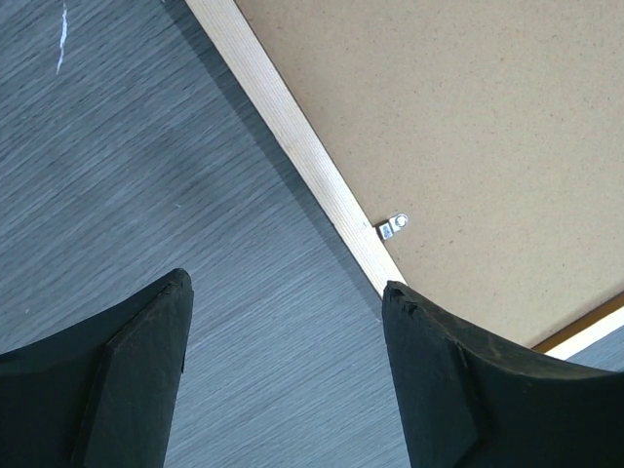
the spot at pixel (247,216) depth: 0.204 m
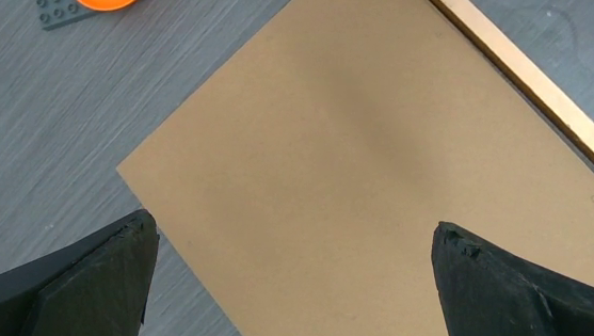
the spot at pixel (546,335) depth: 0.078 m
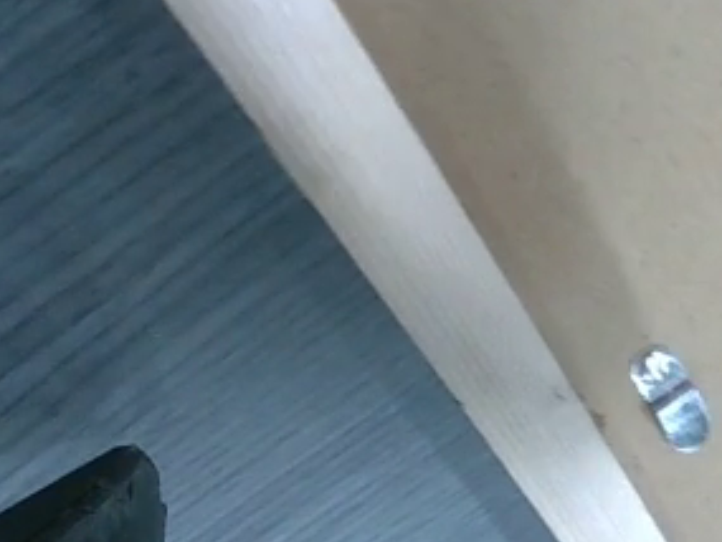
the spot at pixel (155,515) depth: 0.146 m
